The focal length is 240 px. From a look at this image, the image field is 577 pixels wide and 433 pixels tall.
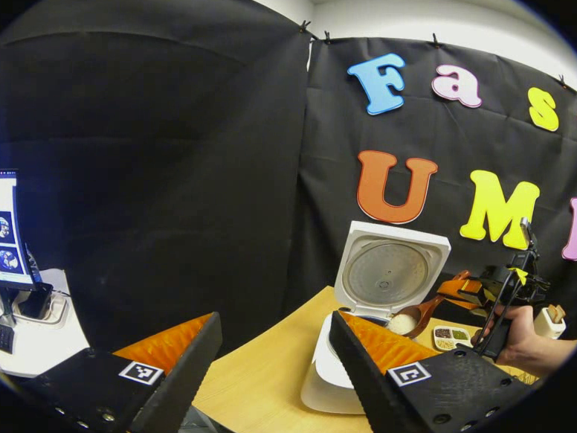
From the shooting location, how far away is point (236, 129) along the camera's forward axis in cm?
70.1

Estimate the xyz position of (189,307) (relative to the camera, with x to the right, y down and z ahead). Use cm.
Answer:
(-33.2, 35.2, 70.1)

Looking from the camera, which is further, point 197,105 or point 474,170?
point 474,170

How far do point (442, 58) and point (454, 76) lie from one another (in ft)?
0.383

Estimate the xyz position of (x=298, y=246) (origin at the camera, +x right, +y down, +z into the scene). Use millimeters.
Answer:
(43, 146, 1001)

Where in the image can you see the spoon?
(413, 321)

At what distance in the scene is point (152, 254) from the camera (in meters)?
0.585

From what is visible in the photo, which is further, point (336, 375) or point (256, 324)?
point (256, 324)

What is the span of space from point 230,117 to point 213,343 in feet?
2.362

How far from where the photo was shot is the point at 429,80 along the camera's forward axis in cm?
68.9

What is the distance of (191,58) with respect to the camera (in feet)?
1.660

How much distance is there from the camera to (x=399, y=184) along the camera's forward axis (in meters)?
0.811

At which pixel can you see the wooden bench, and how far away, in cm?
[256,388], 34.4 cm

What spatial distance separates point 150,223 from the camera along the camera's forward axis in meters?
0.569

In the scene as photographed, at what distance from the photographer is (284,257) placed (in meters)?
0.978

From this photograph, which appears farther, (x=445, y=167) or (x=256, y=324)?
(x=256, y=324)

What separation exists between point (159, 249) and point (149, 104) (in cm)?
45.7

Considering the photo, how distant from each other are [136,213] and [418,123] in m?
1.011

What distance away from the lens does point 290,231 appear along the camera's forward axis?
3.242 ft
